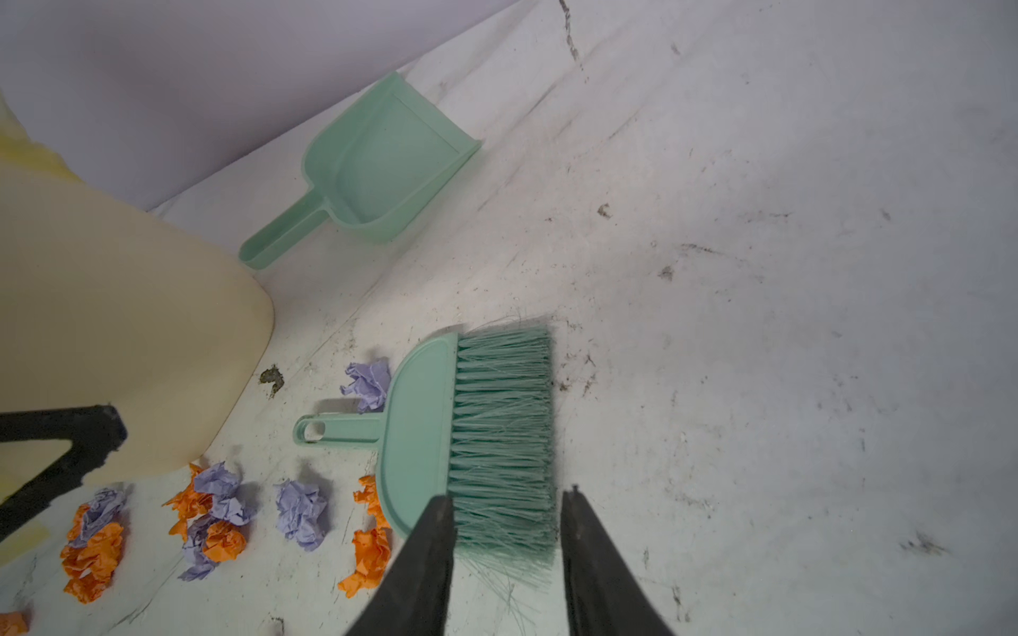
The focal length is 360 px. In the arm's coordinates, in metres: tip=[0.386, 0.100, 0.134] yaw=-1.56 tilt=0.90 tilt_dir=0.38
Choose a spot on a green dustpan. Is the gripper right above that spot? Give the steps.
Green dustpan: at (387, 155)
Spot straight below the gripper: (588, 478)
Offset right in the picture ≈ -0.159 m
Offset up in the picture ≈ 0.254 m
Picture right, in the arm's axes = (cos(yaw), sin(yaw)) = (cos(-1.56), sin(-1.56)) = (0.011, -1.000)
Picture up, in the arm's axes = (-sin(yaw), cos(yaw)) = (1.000, 0.011)
Move = offset right × picture right + offset up × picture up = -0.159 × (0.011, -1.000) + 0.254 × (1.000, 0.011) = (0.252, 0.162) m
New position = tip + move = (0.386, 0.100) + (0.252, 0.162) = (0.638, 0.262) m
Distance to move = √(0.252² + 0.162²) = 0.300 m
Lined up (within 0.02 m)? 0.300 ≥ 0.02, so no
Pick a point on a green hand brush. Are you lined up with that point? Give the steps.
Green hand brush: at (457, 435)
Spot straight below the gripper: (588, 478)
Offset right in the picture ≈ -0.079 m
Offset up in the picture ≈ 0.022 m
Picture right, in the arm's axes = (cos(yaw), sin(yaw)) = (cos(-1.56), sin(-1.56)) = (0.011, -1.000)
Picture up, in the arm's axes = (-sin(yaw), cos(yaw)) = (1.000, 0.011)
Move = offset right × picture right + offset up × picture up = -0.079 × (0.011, -1.000) + 0.022 × (1.000, 0.011) = (0.021, 0.079) m
New position = tip + move = (0.386, 0.100) + (0.021, 0.079) = (0.407, 0.179) m
Distance to move = √(0.021² + 0.079²) = 0.082 m
Lined up (within 0.02 m)? 0.082 ≥ 0.02, so no
